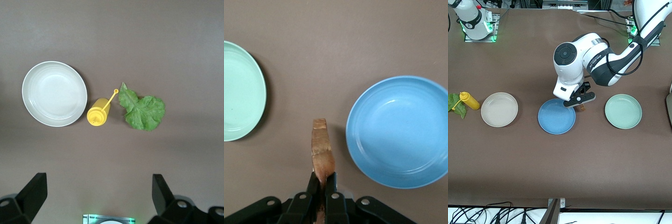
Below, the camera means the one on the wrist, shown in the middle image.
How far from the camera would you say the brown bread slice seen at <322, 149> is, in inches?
6.2 inches.

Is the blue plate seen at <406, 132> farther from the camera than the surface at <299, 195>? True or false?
True.

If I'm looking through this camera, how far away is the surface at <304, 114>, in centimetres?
35.7 centimetres.

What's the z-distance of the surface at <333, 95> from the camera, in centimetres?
34.5 centimetres.

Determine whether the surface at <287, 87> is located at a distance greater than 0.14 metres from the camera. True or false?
True.

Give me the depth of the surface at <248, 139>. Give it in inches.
15.0 inches.

